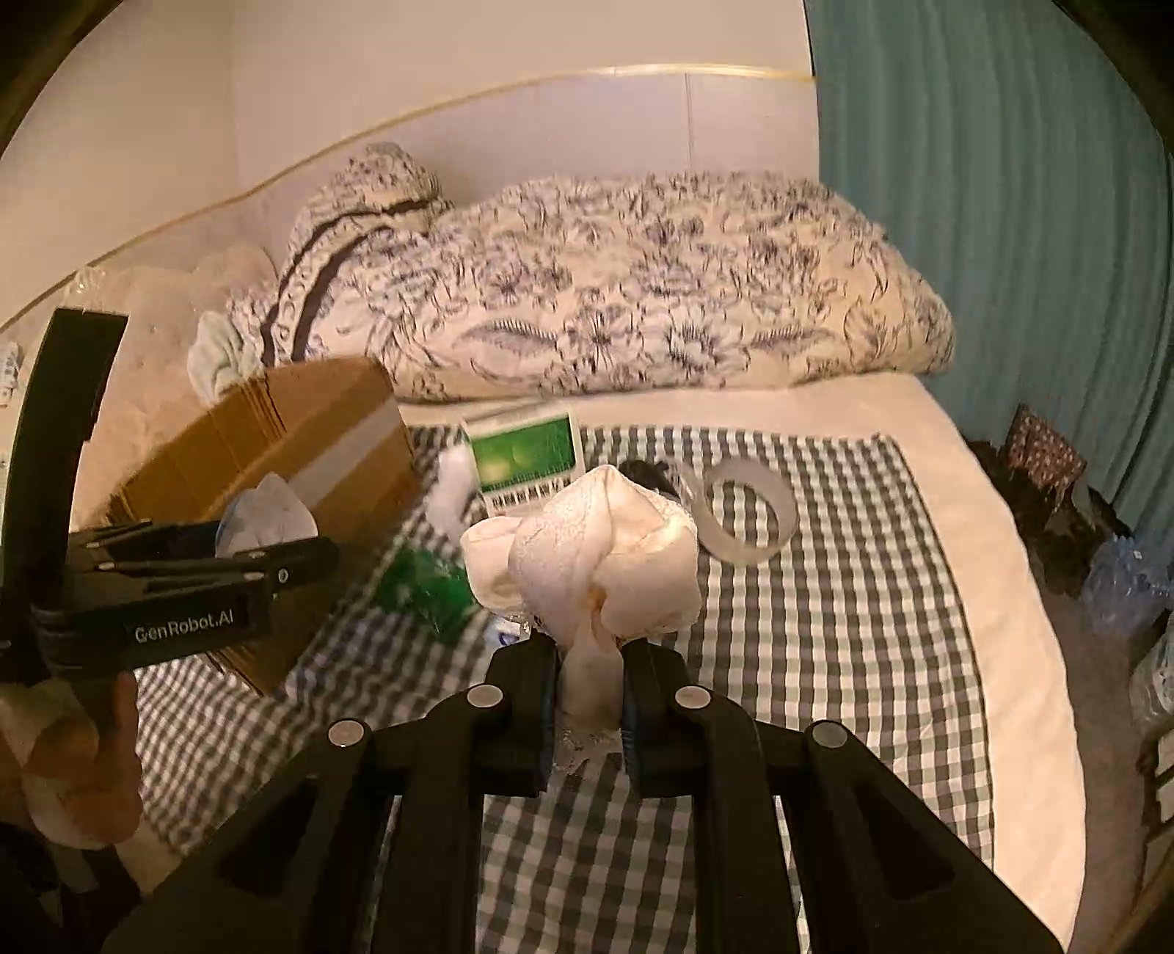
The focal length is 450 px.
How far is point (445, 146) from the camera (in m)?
1.00
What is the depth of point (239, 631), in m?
0.10
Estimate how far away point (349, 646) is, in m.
0.31
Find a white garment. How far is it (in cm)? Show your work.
Position in the image: (605, 564)
Edges: (542, 629), (692, 522)
Apparent size = sqrt((692 - 542)**2 + (629 - 522)**2) = 184 px
True size ~ 4.4 cm
Depth = focal length * true size / apparent size = 450 * 4.4 / 184 = 10.8 cm
